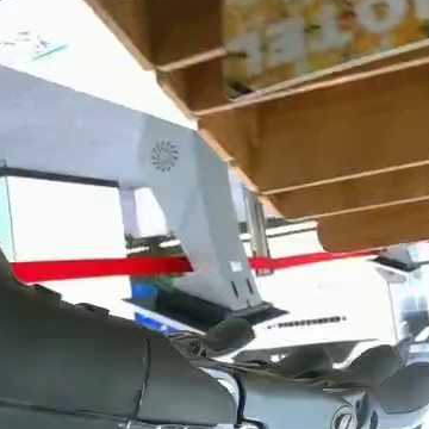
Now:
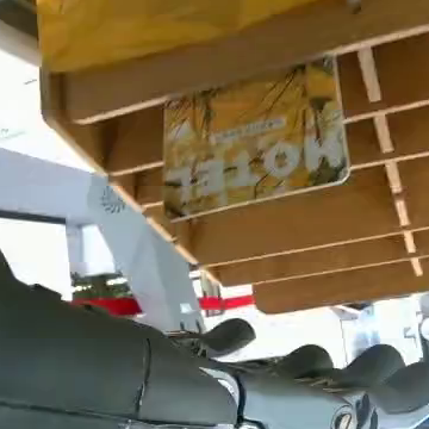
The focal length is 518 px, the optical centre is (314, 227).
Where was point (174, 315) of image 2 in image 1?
[225, 274]
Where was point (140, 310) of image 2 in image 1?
[190, 268]
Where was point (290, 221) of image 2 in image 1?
[365, 137]
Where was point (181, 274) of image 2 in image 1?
[232, 234]
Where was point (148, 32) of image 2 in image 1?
out of view
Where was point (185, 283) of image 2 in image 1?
[235, 243]
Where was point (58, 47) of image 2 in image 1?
out of view
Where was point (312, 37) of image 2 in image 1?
out of view
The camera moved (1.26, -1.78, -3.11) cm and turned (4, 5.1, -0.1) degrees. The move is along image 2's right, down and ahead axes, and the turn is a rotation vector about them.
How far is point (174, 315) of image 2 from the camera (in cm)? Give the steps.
Match in image 1: (225, 274)
Lens distortion: small
Corrected for the turn = (225, 274) rotated by (-4, -5.1, 0.1) degrees = (176, 312)
Parallax in y = 312 − 315 = -3 px, too small to triangulate
Depth ≈ 143.7 cm
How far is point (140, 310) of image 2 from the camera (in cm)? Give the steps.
Match in image 1: (190, 268)
Lens distortion: small
Corrected for the turn = (190, 268) rotated by (-4, -5.1, 0.1) degrees = (139, 306)
Parallax in y = 306 − 310 = -4 px, too small to triangulate
Depth ≈ 147.5 cm
